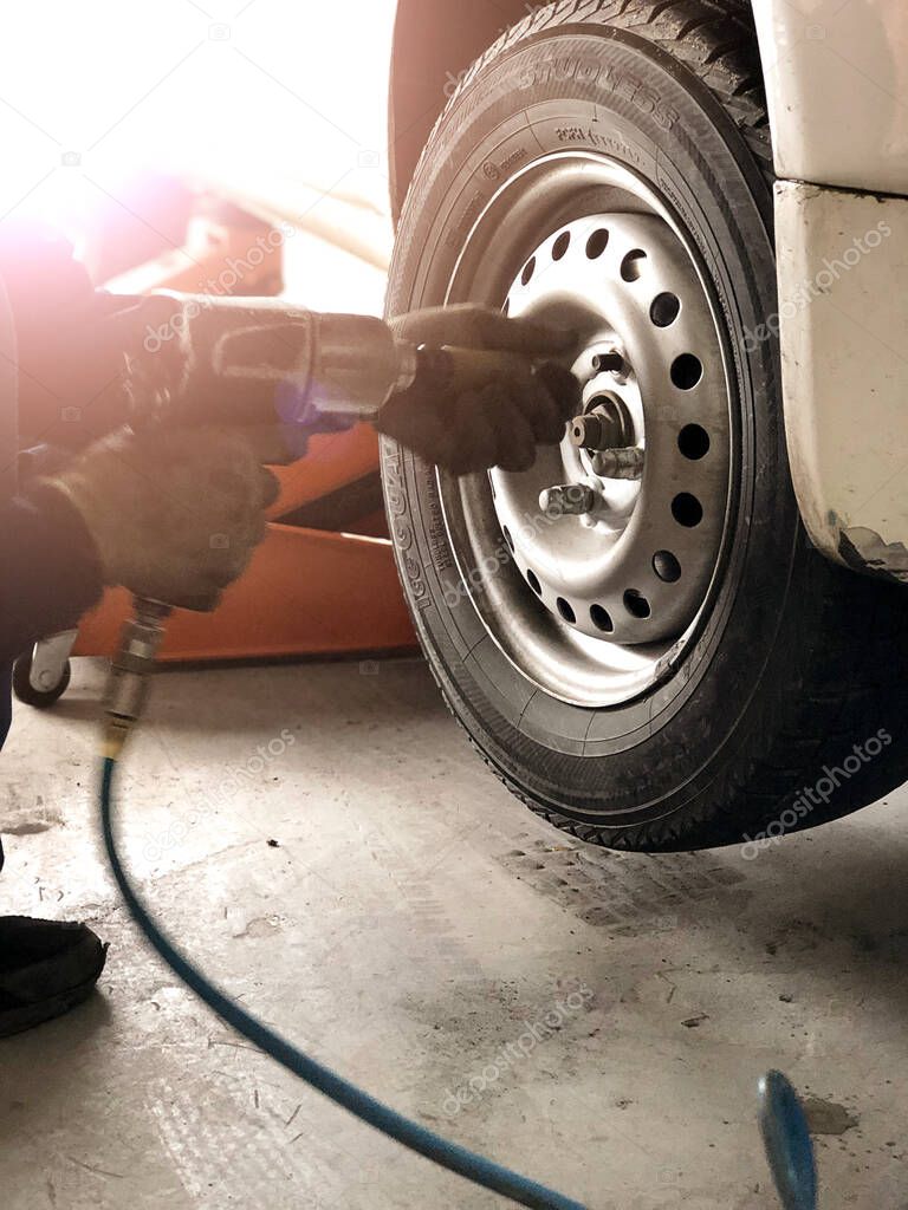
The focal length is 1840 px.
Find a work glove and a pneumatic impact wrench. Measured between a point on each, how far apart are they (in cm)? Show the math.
Work glove: pixel (174, 507), depth ≈ 106.6 cm
Pneumatic impact wrench: pixel (257, 391), depth ≈ 109.4 cm
Offset in the image plane ≈ 8.3 cm
Depth offset = 109.4 - 106.6 = 2.8 cm
Distance = sqrt(offset in the image plane^2 + depth offset^2) = sqrt(8.3^2 + 2.8^2) = 8.8 cm
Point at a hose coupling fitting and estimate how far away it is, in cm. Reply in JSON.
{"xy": [133, 671], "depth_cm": 106.0}
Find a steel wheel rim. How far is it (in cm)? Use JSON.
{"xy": [637, 540], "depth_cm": 120.0}
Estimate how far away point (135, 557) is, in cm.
108.0
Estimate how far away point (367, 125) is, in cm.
150.9
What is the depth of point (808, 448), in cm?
100.1
